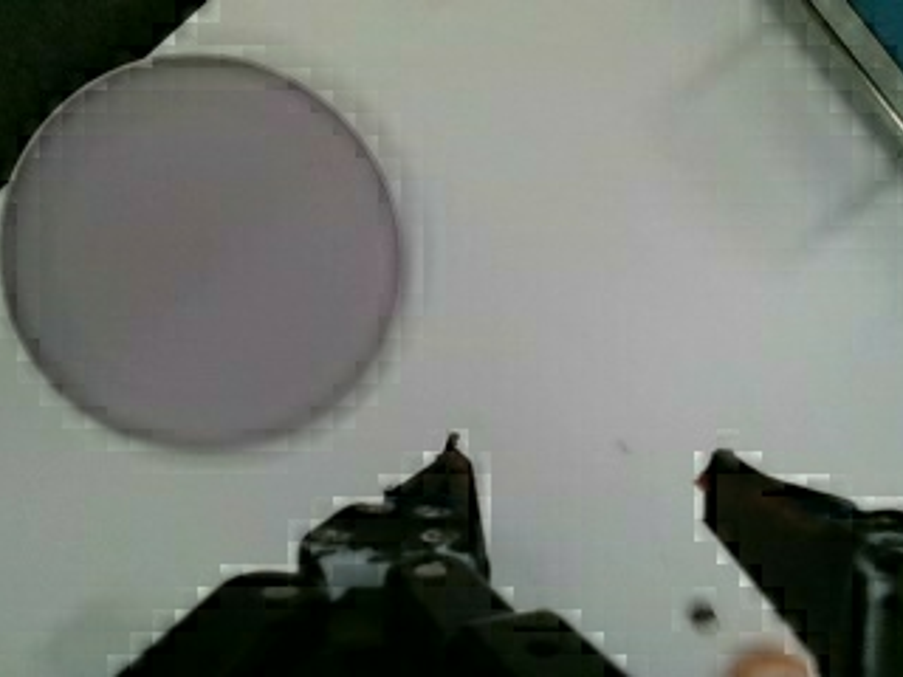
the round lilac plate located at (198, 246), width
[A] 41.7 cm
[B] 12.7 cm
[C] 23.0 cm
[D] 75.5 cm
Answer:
C
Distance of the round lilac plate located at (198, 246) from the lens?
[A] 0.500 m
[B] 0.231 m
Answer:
A
